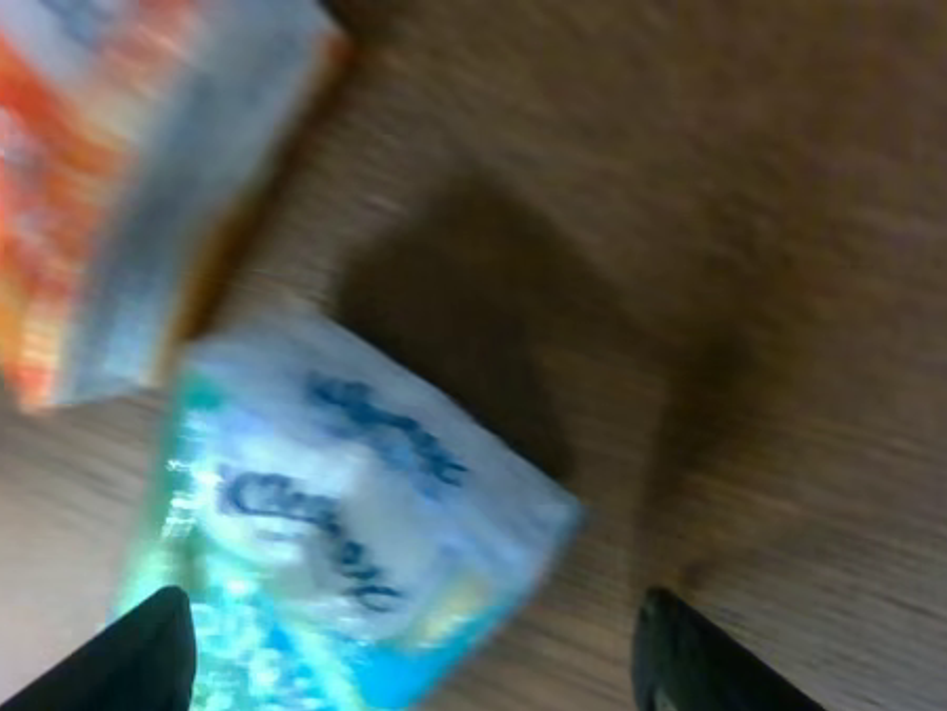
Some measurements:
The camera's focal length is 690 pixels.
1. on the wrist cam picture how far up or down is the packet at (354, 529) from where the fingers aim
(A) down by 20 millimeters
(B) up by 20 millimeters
(B) up by 20 millimeters
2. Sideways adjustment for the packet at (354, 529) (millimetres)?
left by 6 millimeters
